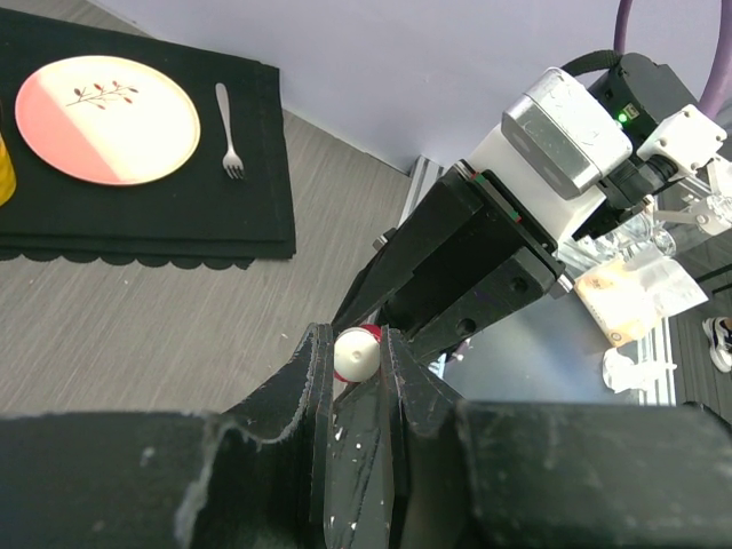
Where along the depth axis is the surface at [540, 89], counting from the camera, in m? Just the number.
0.156

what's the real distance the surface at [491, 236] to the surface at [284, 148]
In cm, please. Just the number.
53.9

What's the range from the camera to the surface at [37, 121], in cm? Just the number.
53.8

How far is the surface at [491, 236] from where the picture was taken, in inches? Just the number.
8.1

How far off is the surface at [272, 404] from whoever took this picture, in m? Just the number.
0.079

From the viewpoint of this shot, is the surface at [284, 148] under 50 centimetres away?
No.

